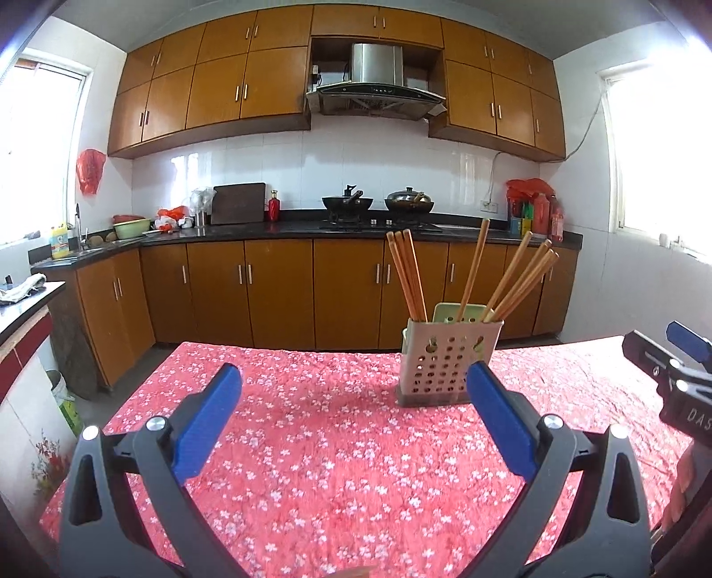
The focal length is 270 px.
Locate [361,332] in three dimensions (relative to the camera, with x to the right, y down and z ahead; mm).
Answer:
(36, 245, 1574)

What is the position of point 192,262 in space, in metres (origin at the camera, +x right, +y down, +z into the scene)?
(-0.924, -0.159, 1.358)

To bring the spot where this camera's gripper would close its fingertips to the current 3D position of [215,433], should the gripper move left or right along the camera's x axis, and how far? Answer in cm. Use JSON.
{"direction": "left", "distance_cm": 5.0}

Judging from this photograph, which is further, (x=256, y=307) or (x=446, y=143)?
(x=446, y=143)

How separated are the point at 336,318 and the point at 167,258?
1073 millimetres

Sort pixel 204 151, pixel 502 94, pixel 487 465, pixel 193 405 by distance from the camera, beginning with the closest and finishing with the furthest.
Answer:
pixel 193 405 < pixel 487 465 < pixel 502 94 < pixel 204 151

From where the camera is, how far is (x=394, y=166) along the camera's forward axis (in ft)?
5.978

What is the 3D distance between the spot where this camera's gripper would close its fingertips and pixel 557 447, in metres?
0.098

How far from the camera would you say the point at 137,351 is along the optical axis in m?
1.264

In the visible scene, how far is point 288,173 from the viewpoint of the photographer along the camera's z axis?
70.19 inches

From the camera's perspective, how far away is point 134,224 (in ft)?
4.807

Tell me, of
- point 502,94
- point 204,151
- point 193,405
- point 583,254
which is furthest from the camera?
point 204,151

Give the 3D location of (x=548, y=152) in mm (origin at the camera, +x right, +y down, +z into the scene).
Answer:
(1474, -1050, 1491)

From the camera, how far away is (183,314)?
1448 mm

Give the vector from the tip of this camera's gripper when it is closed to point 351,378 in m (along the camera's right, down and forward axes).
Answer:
(-0.005, 0.110, 0.304)

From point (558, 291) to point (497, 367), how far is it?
167.4 cm

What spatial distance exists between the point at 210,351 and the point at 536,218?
213.5cm

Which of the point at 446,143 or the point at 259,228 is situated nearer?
the point at 259,228

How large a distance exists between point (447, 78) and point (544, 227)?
1265mm

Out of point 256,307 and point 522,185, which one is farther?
point 522,185

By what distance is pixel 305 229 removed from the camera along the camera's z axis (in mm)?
1442

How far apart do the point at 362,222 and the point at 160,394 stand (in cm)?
142.8

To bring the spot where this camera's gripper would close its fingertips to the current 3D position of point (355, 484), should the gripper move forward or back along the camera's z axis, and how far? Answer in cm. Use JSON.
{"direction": "forward", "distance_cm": 11.0}

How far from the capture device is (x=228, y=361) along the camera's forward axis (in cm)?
45.3

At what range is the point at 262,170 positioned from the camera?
176.2 centimetres

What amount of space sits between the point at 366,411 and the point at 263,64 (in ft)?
6.226

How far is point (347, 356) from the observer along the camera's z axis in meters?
0.500
